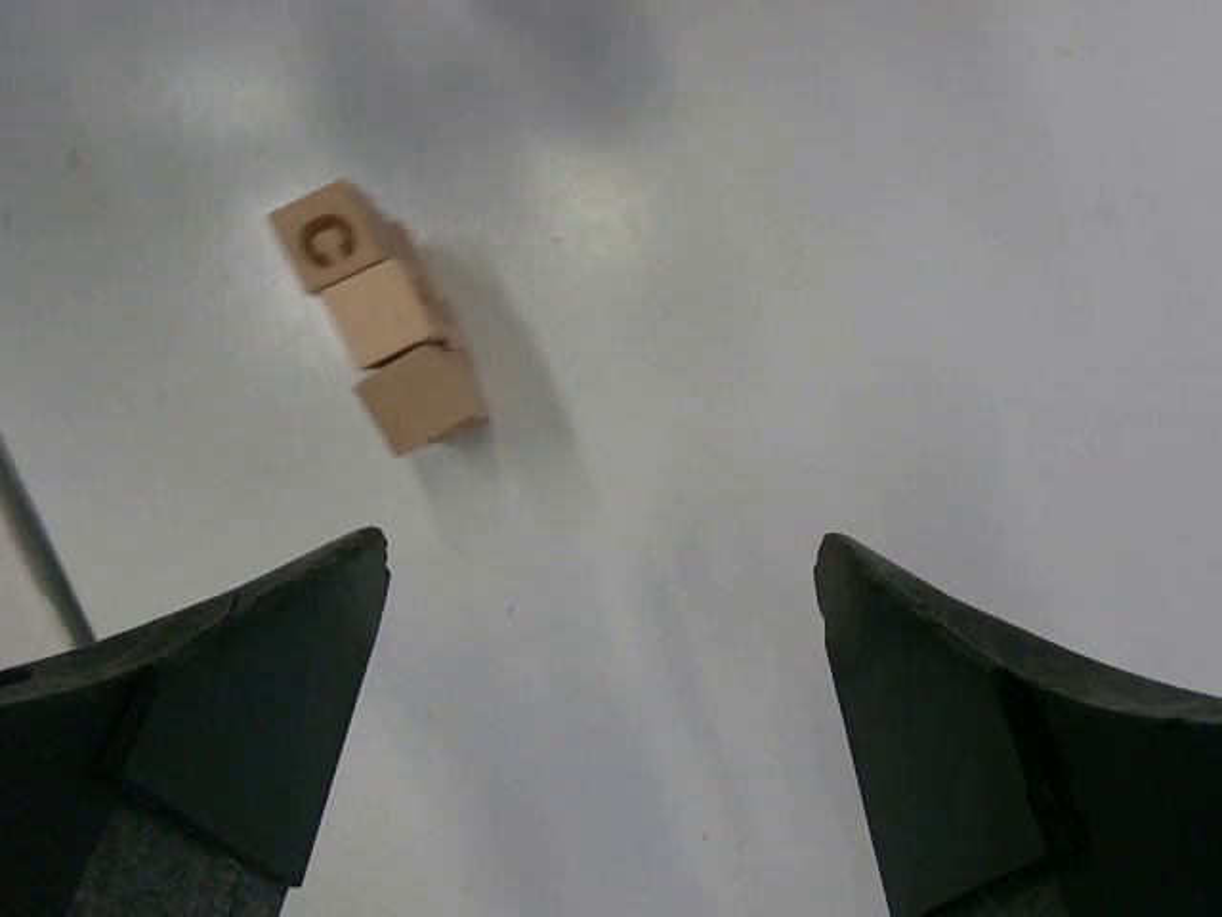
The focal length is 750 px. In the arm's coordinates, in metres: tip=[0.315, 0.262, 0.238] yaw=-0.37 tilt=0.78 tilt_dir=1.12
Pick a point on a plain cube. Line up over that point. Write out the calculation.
Plain cube: pixel (379, 306)
Where the gripper would land: (585, 447)
Offset right in the image ≈ -0.072 m
Offset up in the image ≈ 0.059 m
Image right, in the arm's axes = (cos(yaw), sin(yaw)) = (cos(-0.37), sin(-0.37)) = (0.932, -0.362)
Image up, in the arm's axes = (-sin(yaw), cos(yaw)) = (0.362, 0.932)
Move = offset right · image right + offset up · image up = -0.072 · (0.932, -0.362) + 0.059 · (0.362, 0.932) = (-0.046, 0.081) m
Goal = tip + move = (0.315, 0.262) + (-0.046, 0.081) = (0.269, 0.343) m
Distance to move = √((-0.046)² + 0.081²) = 0.093 m
Lined up before the move (within 0.02 m)? 0.093 ≥ 0.02, so no
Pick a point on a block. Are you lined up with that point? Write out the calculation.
Block: pixel (422, 400)
Where the gripper would land: (585, 447)
Offset right in the image ≈ -0.060 m
Offset up in the image ≈ 0.026 m
Image right, in the arm's axes = (cos(yaw), sin(yaw)) = (cos(-0.37), sin(-0.37)) = (0.932, -0.362)
Image up, in the arm's axes = (-sin(yaw), cos(yaw)) = (0.362, 0.932)
Move = offset right · image right + offset up · image up = -0.060 · (0.932, -0.362) + 0.026 · (0.362, 0.932) = (-0.047, 0.046) m
Goal = tip + move = (0.315, 0.262) + (-0.047, 0.046) = (0.268, 0.308) m
Distance to move = √((-0.047)² + 0.046²) = 0.066 m
Lined up (within 0.02 m)? 0.066 ≥ 0.02, so no
